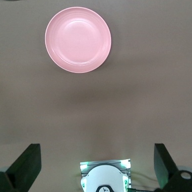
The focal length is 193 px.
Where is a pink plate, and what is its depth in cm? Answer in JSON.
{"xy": [78, 39], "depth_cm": 60.0}
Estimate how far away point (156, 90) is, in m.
0.664
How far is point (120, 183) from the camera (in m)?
0.698
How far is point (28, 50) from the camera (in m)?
0.603
